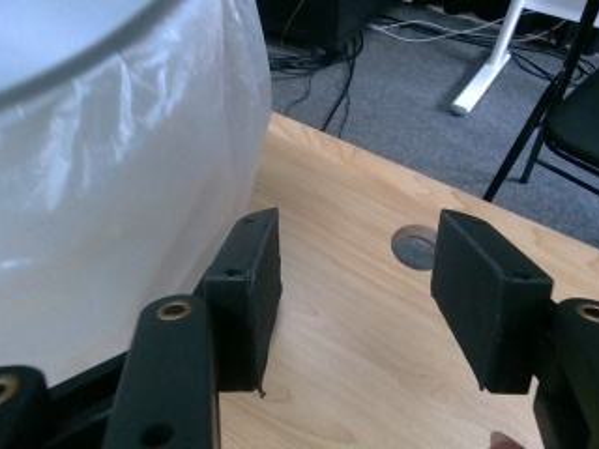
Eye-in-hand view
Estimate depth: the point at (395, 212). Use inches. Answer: Maybe 15.0in.
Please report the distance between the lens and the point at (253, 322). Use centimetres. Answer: Somewhere near 7.5cm.
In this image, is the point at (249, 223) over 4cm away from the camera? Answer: yes
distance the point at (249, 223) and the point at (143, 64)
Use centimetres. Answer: Best guess: 5.1cm.
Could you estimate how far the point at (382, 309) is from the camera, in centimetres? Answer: It's roughly 31.8cm from the lens.
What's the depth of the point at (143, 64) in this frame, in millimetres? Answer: Looks like 106mm.
